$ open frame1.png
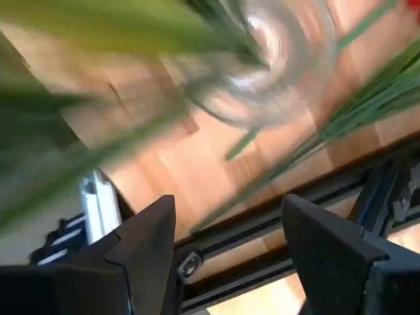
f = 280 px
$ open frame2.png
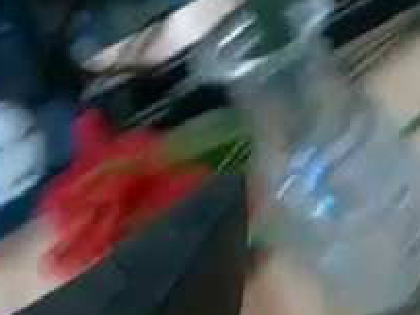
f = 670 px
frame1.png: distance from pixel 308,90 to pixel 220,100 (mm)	72
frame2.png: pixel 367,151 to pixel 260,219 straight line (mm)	113
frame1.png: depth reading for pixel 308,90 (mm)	231
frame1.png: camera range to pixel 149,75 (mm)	224
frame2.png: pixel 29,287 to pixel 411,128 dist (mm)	234
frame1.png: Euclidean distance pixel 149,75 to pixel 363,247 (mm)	199
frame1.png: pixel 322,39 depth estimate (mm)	216
